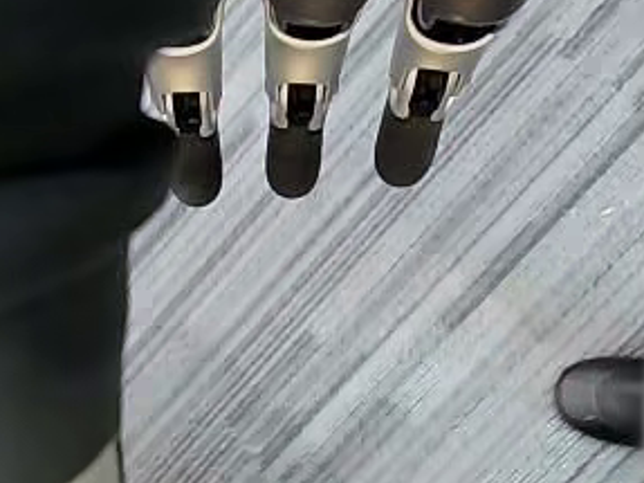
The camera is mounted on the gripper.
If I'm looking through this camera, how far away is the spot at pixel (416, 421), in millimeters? About 578 millimeters
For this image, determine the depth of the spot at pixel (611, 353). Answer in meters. About 0.548 meters
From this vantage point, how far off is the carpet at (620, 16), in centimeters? About 58.7 centimeters
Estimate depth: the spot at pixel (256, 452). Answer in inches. About 23.9 inches
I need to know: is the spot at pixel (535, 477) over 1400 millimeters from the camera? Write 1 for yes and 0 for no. 0
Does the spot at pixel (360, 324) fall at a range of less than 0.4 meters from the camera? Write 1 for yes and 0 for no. 0
